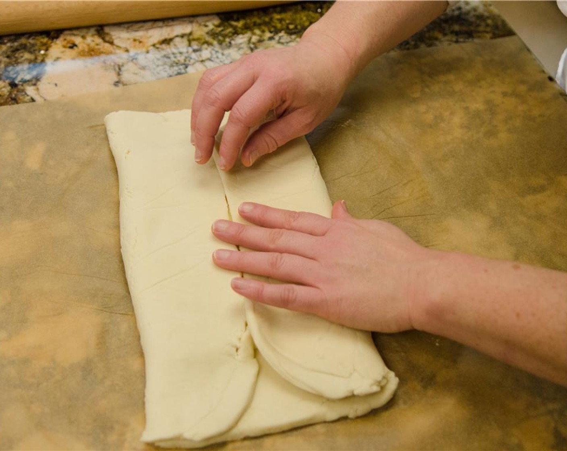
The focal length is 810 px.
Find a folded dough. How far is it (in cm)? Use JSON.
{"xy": [207, 305], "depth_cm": 65.9}
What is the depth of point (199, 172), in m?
0.737
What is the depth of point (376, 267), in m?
0.633
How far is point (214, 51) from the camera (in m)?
0.912
